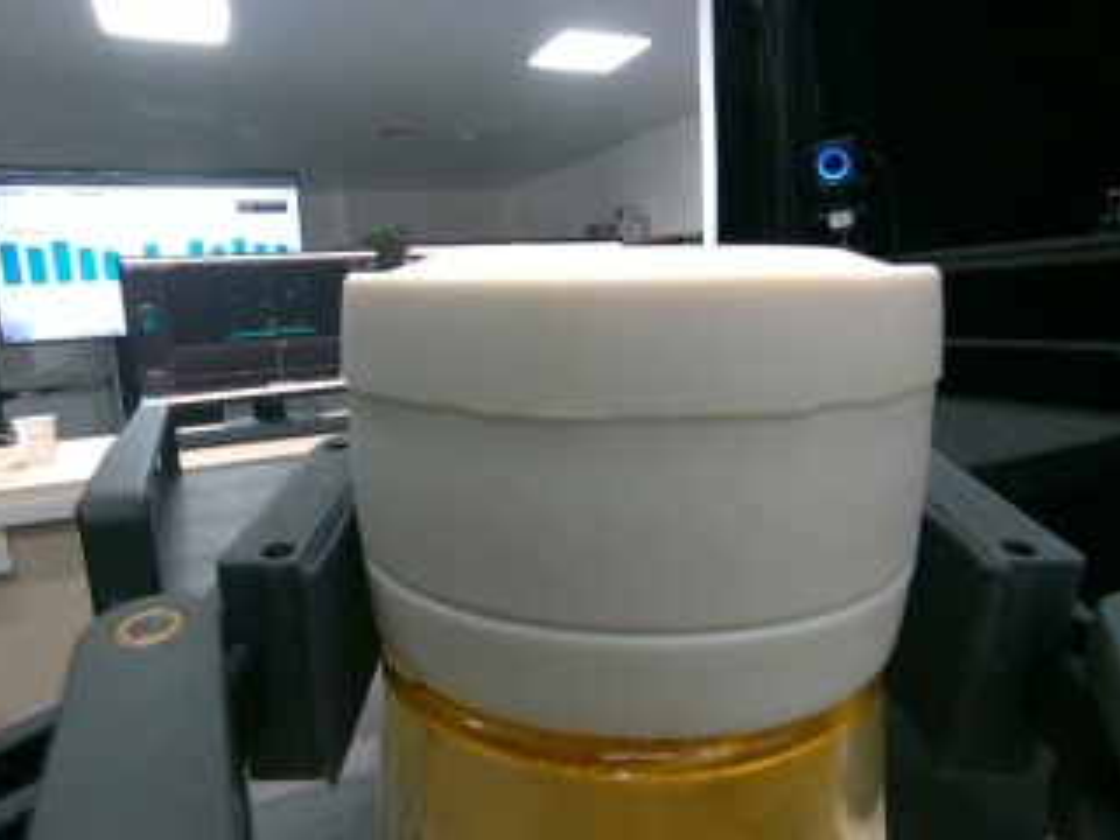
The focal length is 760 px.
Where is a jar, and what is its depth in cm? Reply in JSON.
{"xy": [635, 526], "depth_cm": 6.1}
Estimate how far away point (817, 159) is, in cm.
115.3
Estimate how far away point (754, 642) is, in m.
0.064
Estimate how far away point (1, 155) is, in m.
4.103
